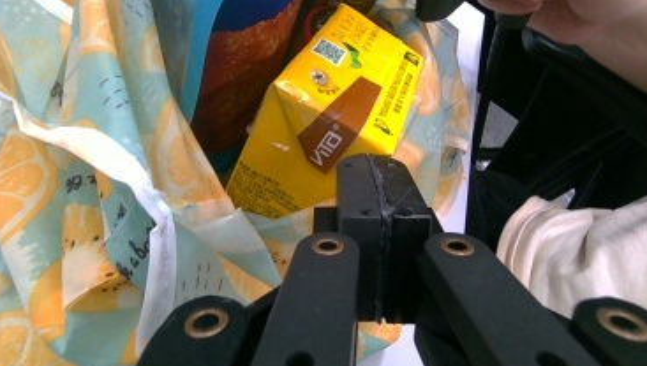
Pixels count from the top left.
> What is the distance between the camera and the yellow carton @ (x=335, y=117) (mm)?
~109 millimeters
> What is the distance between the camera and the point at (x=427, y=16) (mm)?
~166 millimeters
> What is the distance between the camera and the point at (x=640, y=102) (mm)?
~375 millimeters
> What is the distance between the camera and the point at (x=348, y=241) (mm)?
~73 millimeters
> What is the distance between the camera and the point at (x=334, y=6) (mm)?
~144 millimeters
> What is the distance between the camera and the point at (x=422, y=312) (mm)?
~79 millimeters
